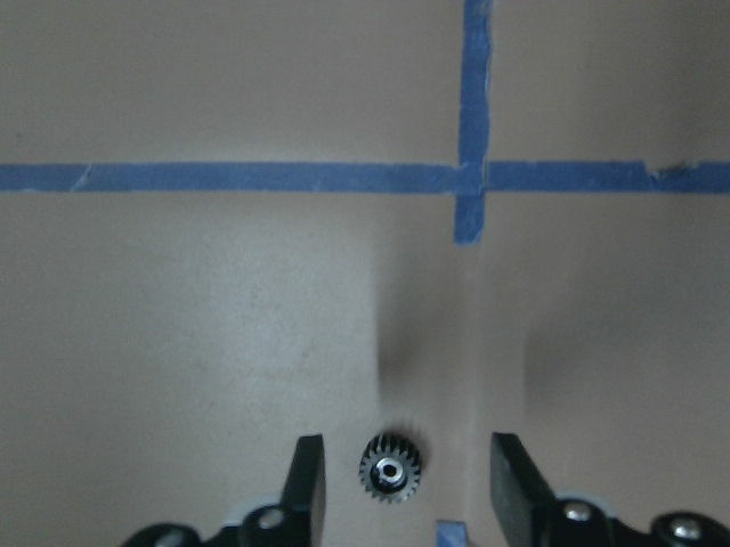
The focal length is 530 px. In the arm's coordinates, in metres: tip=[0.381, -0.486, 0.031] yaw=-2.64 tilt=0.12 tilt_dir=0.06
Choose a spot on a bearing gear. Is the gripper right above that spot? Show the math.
Bearing gear: pixel (391, 458)
Where the gripper would land: (410, 427)
Error right in the picture: about -0.006 m
Error up in the picture: about -0.009 m
Picture right, in the arm's axes = (cos(yaw), sin(yaw)) = (cos(-2.64), sin(-2.64)) = (-0.877, -0.481)
Picture up, in the arm's axes = (-sin(yaw), cos(yaw)) = (0.481, -0.877)
Move = error right * picture right + error up * picture up = -0.006 * (-0.877, -0.481) + (-0.009) * (0.481, -0.877) = (0.001, 0.011) m
Goal = tip + move = (0.381, -0.486) + (0.001, 0.011) = (0.382, -0.475) m
Length of the move = sqrt(0.001^2 + 0.011^2) = 0.011 m
Lined up (within 0.02 m)? 0.011 < 0.02, so yes
